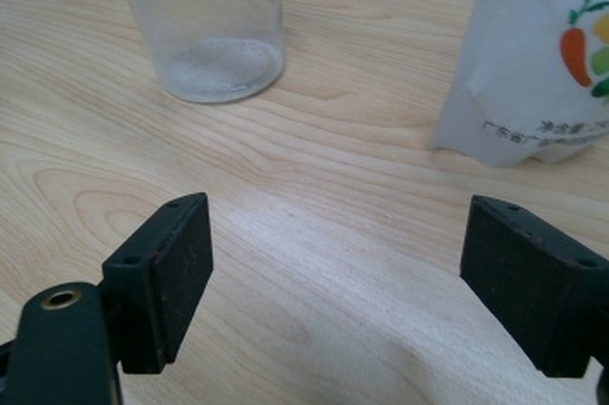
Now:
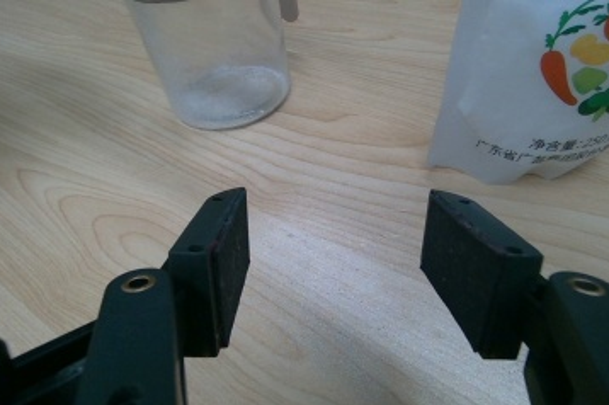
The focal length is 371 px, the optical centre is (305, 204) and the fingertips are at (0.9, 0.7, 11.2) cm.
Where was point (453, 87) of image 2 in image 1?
[464, 66]
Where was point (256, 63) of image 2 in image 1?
[249, 36]
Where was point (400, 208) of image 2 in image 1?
[404, 189]
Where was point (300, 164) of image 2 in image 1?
[298, 142]
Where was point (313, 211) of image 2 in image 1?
[314, 191]
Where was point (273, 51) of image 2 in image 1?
[267, 25]
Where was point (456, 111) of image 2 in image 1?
[465, 91]
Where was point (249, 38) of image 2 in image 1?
[242, 9]
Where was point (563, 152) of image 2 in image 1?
[570, 135]
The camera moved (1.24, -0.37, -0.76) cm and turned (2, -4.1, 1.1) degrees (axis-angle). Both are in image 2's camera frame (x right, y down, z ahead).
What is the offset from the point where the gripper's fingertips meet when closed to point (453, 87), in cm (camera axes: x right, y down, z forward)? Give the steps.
In image 1: (464, 66)
Lens distortion: small
Without the rotation = (464, 66) rotated by (-2, 4.1, -1.1) degrees = (492, 73)
Parallax in x = 492 - 453 = 39 px
Pixels from centre = 492 - 305 = 187 px
Depth = (focal length × move right - pixels from centre × move ahead) / parallax = (371 × 1.24 - 187 × (-0.76)) / 39 = (460.04 - (-142.12)) / 39 = 602.16 / 39 = 15.4 cm
Right of the camera = (x - centre x) × depth / focal length = (453 - 305) × 15.4 / 371 = 6.1 cm
Down from the camera = (y - centre y) × depth / focal length = (87 - 204) × 15.4 / 371 = -4.9 cm
Offset = (right, down, depth) - fingertips = (6.1, -4.9, 15.4) - (0.9, 0.7, 11.2) = (5.2, -5.6, 4.2) cm
Between the fingers? no
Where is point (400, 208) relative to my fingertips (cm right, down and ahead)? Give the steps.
In image 1: (404, 189)
Lens distortion: small
Without the rotation = (404, 189) rotated by (-2, 4.1, -1.1) degrees = (433, 200)
Parallax in x = 433 - 400 = 33 px
Pixels from centre = 433 - 305 = 128 px
Depth = (focal length × move right - pixels from centre × move ahead) / parallax = (371 × 1.24 - 128 × (-0.76)) / 33 = (460.04 - (-97.28)) / 33 = 557.32 / 33 = 16.9 cm
Right of the camera = (x - centre x) × depth / focal length = (400 - 305) × 16.9 / 371 = 4.3 cm
Down from the camera = (y - centre y) × depth / focal length = (208 - 204) × 16.9 / 371 = 0.2 cm
Offset = (right, down, depth) - fingertips = (4.3, 0.2, 16.9) - (0.9, 0.7, 11.2) = (3.4, -0.5, 5.7) cm
Between the fingers? no
